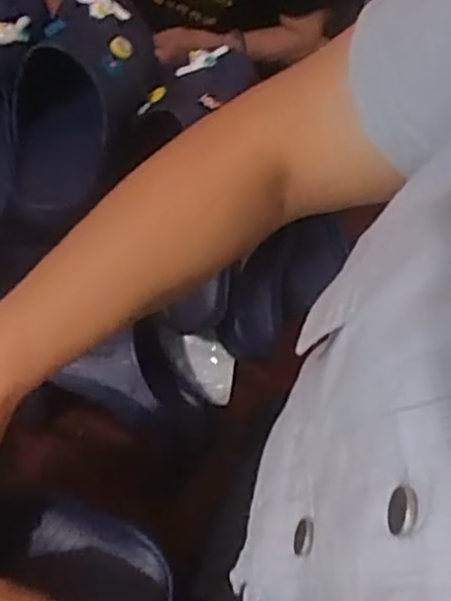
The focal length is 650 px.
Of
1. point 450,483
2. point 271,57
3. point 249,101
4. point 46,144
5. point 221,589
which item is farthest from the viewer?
point 271,57

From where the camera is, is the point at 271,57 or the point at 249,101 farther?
the point at 271,57

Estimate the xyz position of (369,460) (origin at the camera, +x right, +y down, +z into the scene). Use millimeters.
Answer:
(47, 53, 219)

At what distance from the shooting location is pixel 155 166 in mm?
385

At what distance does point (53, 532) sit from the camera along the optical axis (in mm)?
486

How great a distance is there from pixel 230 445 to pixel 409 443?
2.133ft

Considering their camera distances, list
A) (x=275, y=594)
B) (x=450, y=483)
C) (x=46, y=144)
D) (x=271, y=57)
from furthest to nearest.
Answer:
1. (x=271, y=57)
2. (x=46, y=144)
3. (x=275, y=594)
4. (x=450, y=483)

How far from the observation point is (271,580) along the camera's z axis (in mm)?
286

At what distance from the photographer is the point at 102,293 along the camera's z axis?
1.247ft

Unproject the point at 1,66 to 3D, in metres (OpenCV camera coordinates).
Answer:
(-0.228, -0.238, 0.643)

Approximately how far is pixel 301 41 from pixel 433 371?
1065 mm

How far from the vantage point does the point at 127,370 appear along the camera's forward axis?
730 millimetres

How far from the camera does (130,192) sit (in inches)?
15.12

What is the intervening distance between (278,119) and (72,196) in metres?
0.355

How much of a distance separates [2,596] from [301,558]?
0.193 m

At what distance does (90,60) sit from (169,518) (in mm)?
554

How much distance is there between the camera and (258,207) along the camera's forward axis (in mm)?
370

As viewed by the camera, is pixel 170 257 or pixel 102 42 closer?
pixel 170 257

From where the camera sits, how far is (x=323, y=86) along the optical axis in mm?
344

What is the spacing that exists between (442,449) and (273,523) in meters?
0.124

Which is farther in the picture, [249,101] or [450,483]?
[249,101]

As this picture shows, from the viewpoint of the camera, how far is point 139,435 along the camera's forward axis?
81.4cm

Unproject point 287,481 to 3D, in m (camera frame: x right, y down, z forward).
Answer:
(0.028, 0.081, 0.299)
